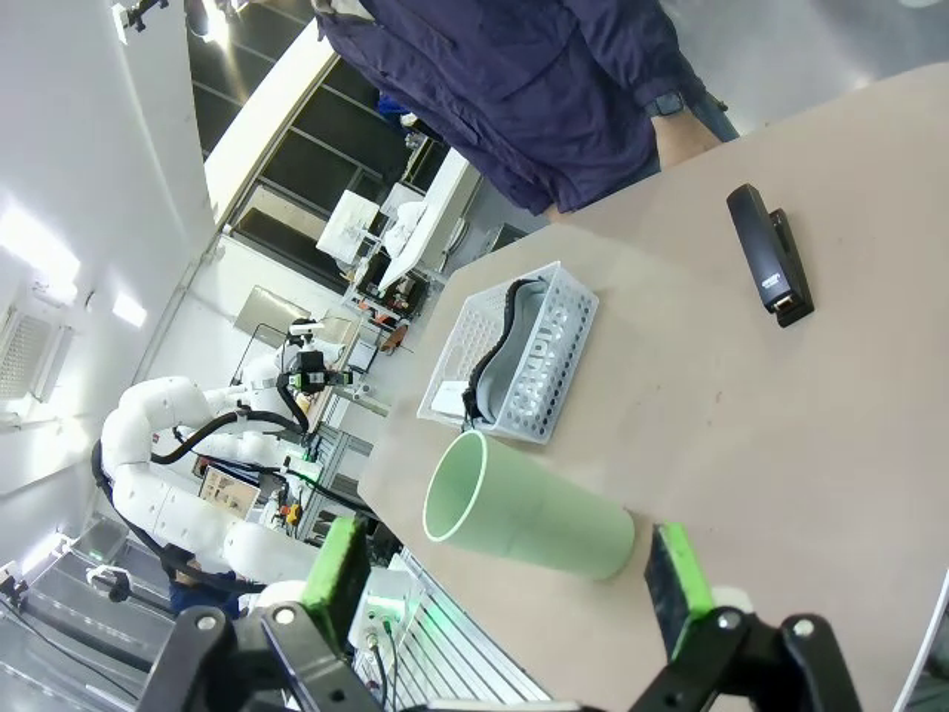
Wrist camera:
Hauling the stapler over to the cup, which side of the stapler is the trailing side, right or left?
Options: right | left
Answer: right
If the image were rotated 180 degrees in its own plane, which side of the stapler would the cup be on, left or right?
Options: left | right
Answer: right
Trimming the image upward from its lower edge, which of the cup or the stapler is the last to be trimmed off?
Options: the stapler | the cup
Answer: the stapler
If the screen darkens row by row starting at the top, which of the cup or the stapler goes dark first?
Options: the stapler | the cup
Answer: the stapler
